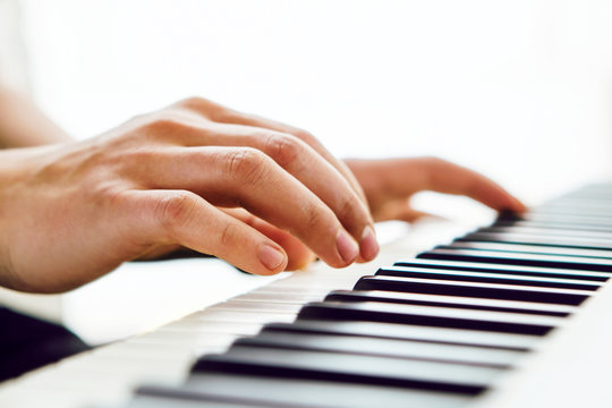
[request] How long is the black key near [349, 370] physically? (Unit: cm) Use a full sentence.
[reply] From one end to the other, the black key near [349, 370] is roughly 8.8 cm.
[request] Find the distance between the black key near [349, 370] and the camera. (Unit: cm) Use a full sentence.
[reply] The black key near [349, 370] is at a depth of 30.8 cm.
